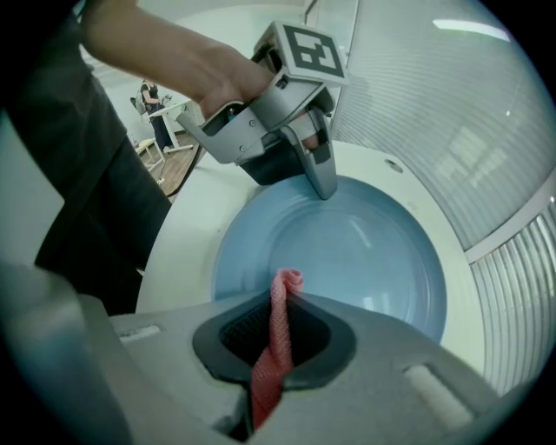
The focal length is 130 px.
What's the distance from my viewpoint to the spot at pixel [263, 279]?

About 4.6 inches.

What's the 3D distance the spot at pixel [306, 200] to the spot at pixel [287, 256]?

Around 2.9 inches, point to point.

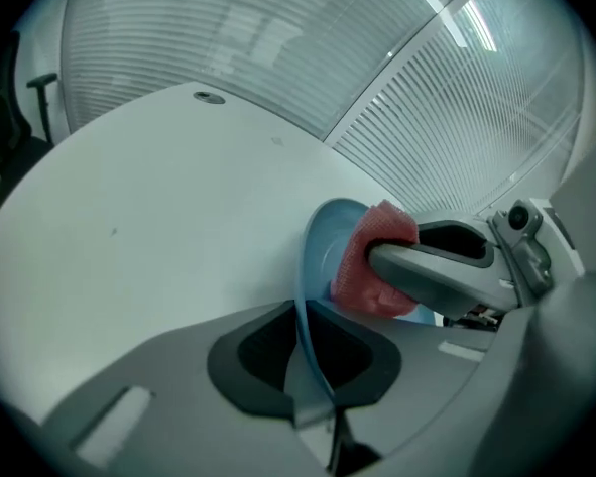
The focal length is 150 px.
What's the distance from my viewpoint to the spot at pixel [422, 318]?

About 6.6 inches.

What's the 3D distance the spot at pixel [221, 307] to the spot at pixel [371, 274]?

Around 4.3 inches, point to point.

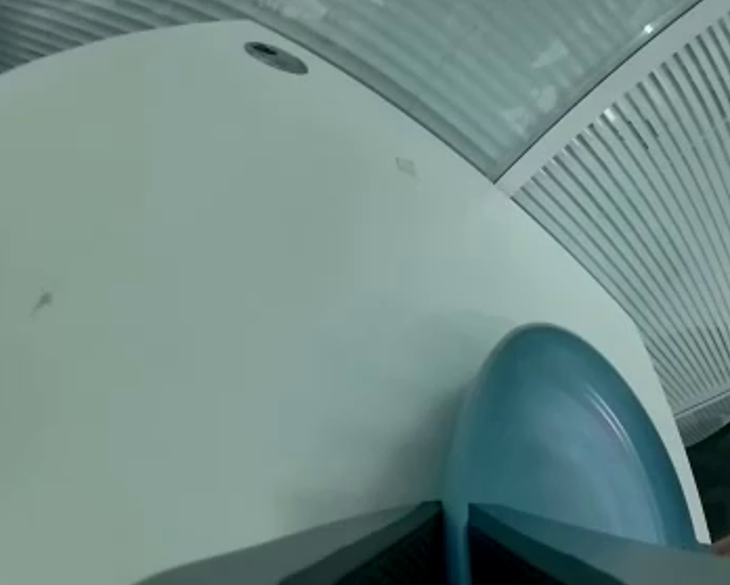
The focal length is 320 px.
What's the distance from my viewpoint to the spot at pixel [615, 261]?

About 18.0 inches.

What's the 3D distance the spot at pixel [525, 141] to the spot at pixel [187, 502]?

Around 19.4 inches, point to point.

